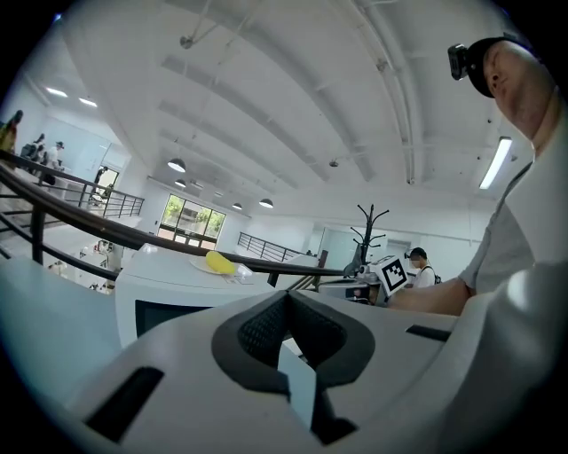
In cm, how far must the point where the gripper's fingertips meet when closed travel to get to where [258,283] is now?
40.2

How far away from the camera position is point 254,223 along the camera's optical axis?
691.4 cm

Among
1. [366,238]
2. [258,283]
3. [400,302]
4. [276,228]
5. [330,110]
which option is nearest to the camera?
[400,302]

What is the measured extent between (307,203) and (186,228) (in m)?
6.254

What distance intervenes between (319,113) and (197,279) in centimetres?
285.0

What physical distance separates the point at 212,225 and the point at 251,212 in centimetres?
225.0

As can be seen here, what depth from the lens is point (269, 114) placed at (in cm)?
253.2

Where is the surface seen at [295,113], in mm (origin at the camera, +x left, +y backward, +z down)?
(-217, -2343, -2369)

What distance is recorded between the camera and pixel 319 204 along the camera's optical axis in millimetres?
4812

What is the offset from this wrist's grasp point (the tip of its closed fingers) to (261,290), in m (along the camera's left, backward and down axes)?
(0.083, -0.292, 0.156)

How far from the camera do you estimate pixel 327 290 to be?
25.0cm

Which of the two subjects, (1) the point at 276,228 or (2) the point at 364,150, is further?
(1) the point at 276,228

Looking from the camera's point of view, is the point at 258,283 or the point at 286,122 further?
the point at 286,122

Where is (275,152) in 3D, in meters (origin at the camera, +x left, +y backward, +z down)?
(0.288, -3.861, -2.269)

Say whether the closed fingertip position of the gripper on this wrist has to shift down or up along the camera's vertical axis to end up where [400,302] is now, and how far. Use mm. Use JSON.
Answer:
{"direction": "down", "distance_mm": 113}

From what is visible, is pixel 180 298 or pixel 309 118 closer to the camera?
pixel 180 298

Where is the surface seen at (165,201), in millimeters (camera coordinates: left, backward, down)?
(6134, -5493, -1232)

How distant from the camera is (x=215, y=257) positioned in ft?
1.347

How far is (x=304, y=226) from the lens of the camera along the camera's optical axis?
511.2 centimetres

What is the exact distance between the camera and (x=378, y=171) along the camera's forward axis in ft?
9.913

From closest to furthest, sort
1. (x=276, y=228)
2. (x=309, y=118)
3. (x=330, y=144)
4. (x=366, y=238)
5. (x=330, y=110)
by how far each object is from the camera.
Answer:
(x=366, y=238)
(x=330, y=110)
(x=309, y=118)
(x=330, y=144)
(x=276, y=228)

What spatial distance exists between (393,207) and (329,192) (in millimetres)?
2164

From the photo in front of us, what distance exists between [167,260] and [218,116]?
13.352 ft

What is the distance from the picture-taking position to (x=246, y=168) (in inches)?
197.98

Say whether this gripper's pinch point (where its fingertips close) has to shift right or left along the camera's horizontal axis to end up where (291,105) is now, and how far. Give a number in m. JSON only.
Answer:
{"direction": "right", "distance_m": 0.127}

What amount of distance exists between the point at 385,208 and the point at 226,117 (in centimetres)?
498.3

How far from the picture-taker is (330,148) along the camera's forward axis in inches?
118.99
